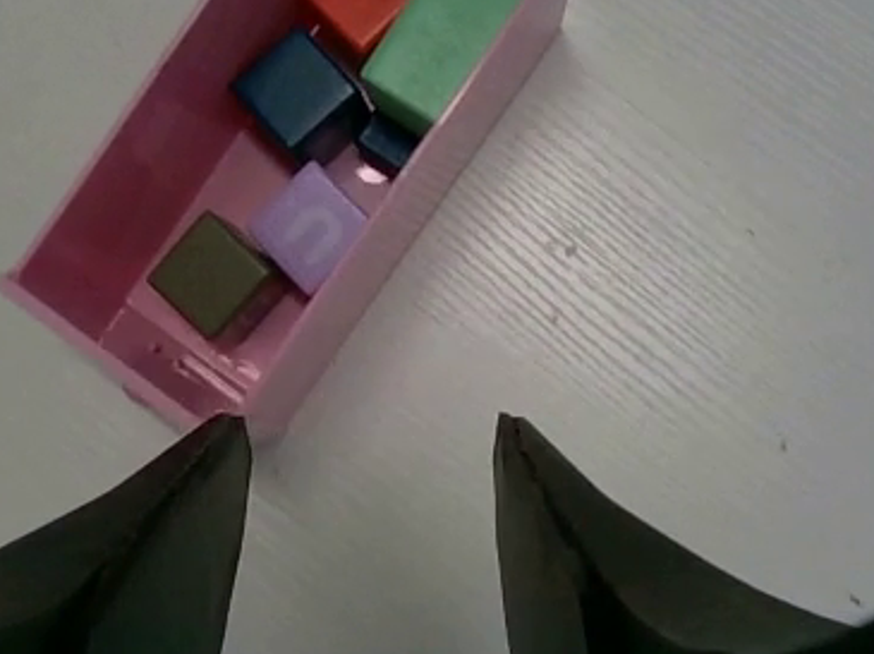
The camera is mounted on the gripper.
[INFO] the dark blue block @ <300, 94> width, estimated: 0.036 meters.
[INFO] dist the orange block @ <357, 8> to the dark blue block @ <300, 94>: 0.031 meters.
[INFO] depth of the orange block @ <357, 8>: 0.281 meters.
